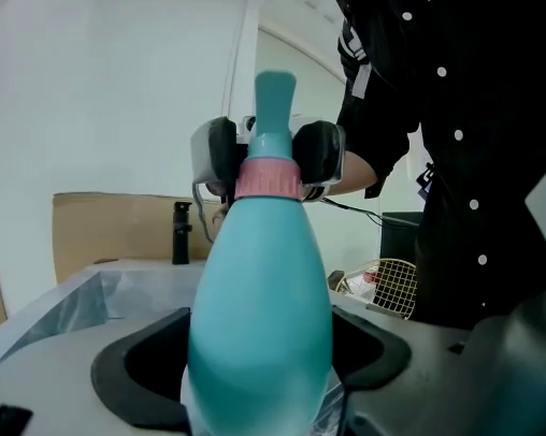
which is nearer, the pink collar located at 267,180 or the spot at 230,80 pink collar located at 267,180
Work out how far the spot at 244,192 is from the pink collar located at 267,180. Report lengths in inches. 0.5
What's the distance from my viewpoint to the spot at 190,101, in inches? 20.3
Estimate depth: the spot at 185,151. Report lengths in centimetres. 51.6
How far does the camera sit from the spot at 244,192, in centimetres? 7.2
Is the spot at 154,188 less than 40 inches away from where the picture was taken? yes
